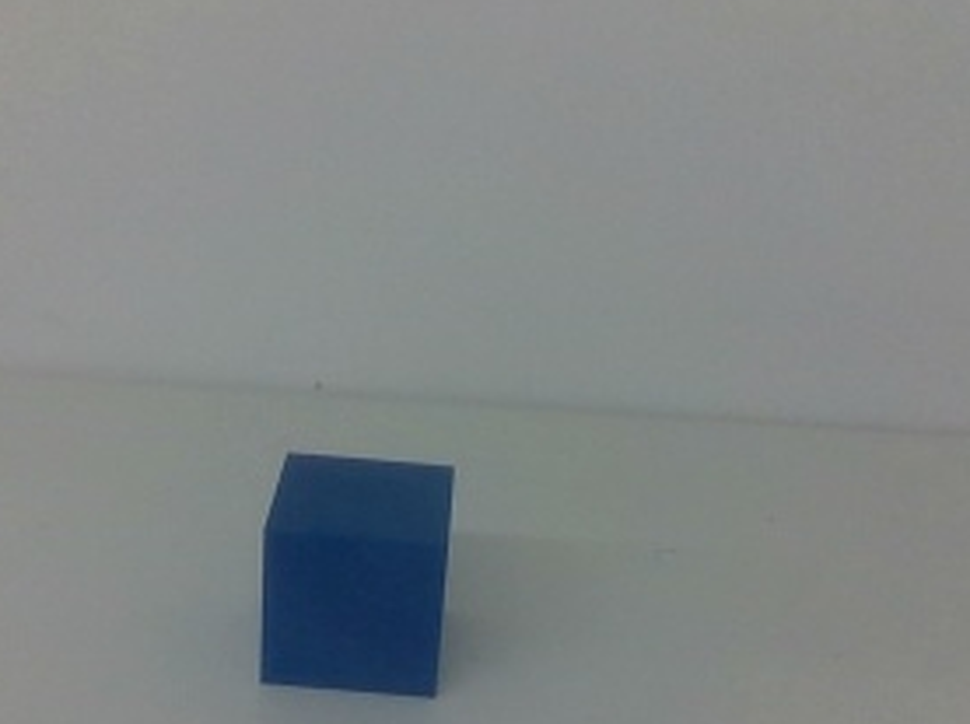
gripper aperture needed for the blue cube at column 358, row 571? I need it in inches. 2.0
